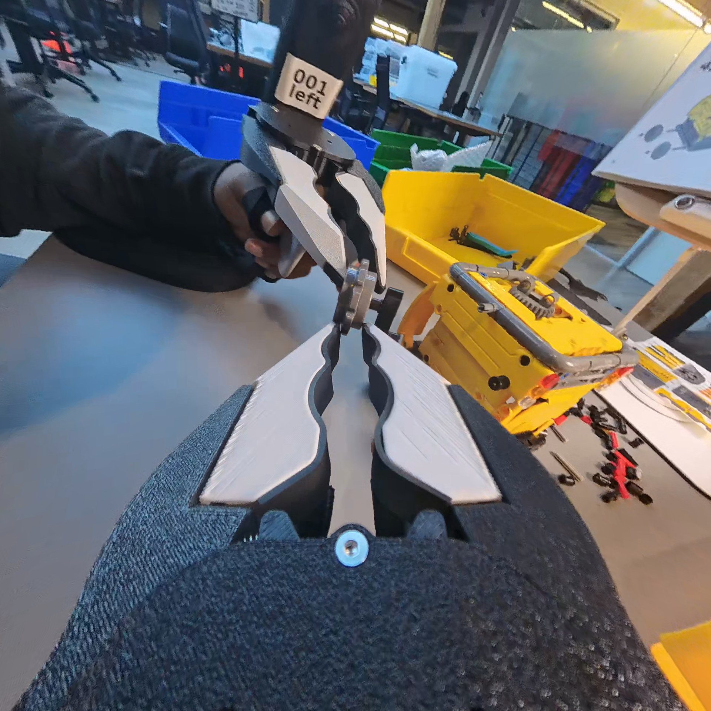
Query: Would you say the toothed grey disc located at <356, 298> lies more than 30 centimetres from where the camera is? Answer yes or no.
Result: No
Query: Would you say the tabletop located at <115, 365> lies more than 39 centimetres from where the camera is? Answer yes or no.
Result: No
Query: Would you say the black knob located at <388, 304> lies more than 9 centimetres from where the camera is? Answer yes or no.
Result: Yes
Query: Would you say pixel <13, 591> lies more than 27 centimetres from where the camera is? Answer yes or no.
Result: No
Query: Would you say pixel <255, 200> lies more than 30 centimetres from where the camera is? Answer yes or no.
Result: No
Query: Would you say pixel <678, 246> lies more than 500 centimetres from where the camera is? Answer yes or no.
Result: No
